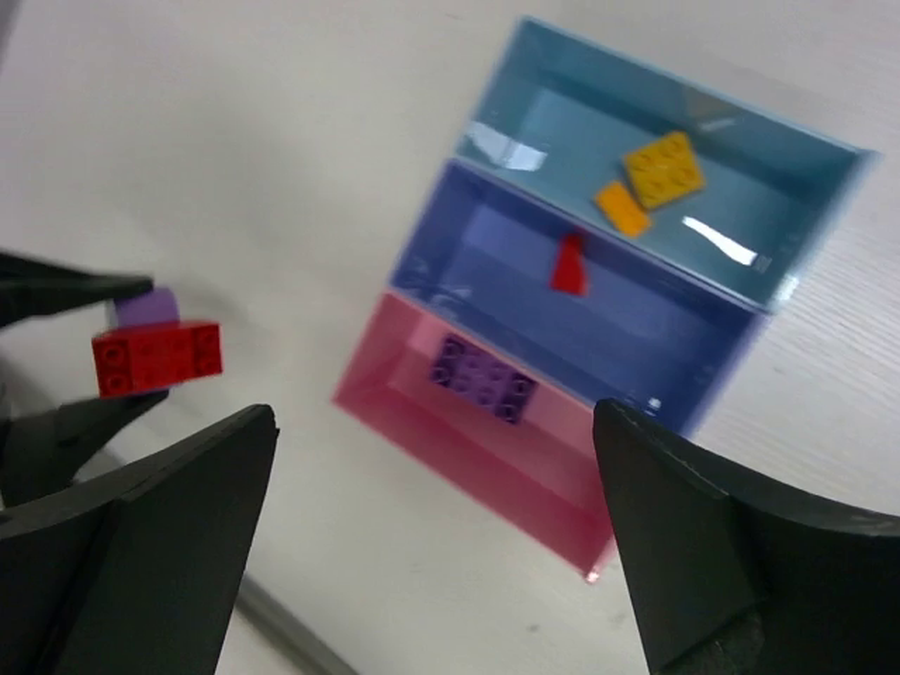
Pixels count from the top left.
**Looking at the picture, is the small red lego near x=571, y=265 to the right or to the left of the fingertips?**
right

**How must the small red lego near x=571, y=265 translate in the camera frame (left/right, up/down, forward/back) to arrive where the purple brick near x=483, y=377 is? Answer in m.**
left 0.049, then down 0.064, then forward 0.018

